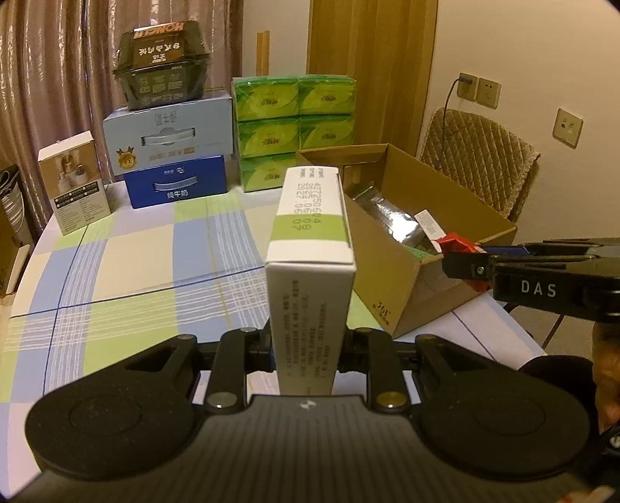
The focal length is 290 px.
<question>the depth at the checked cloth at (128, 267)? (Use "NOT_FOUND" if it's out of view.)</question>
<answer>43 centimeters</answer>
<question>How far do you reckon the spot at pixel (460, 261) is from the small white box at (74, 186)? (Use "NOT_FOUND" if it's out of view.)</question>
<answer>67 centimeters</answer>
<question>distance camera the spot at pixel (358, 153)</question>
<answer>56 centimeters</answer>
<question>What's the spatial distance between the spot at pixel (214, 226) and the spot at pixel (234, 257)?</question>
<answer>10 centimeters</answer>
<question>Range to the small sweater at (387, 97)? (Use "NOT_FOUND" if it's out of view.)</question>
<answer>NOT_FOUND</answer>
